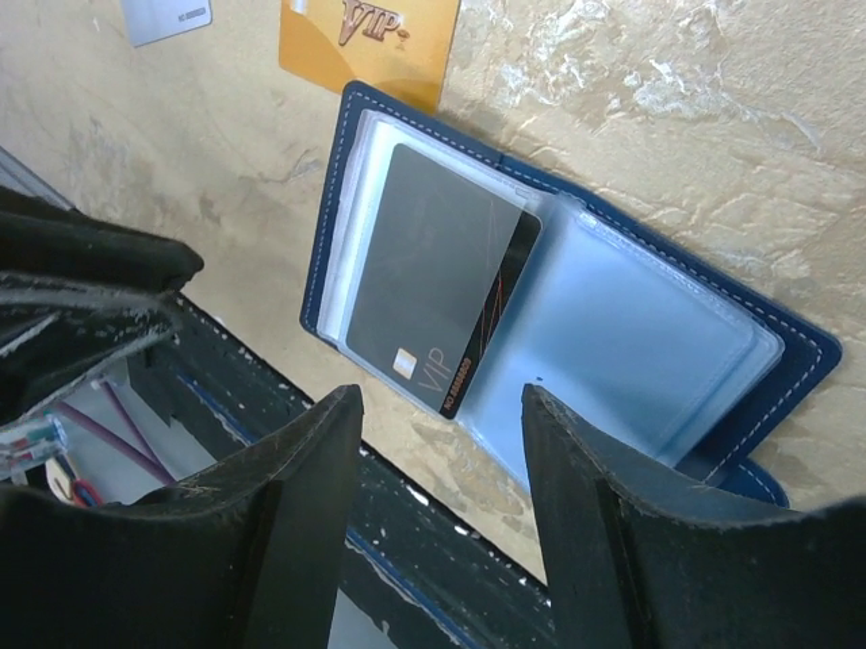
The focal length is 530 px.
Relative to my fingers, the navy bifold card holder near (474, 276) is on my right.
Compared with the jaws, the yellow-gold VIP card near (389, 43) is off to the left.
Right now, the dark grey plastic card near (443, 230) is 2.1 inches from the gripper tips.
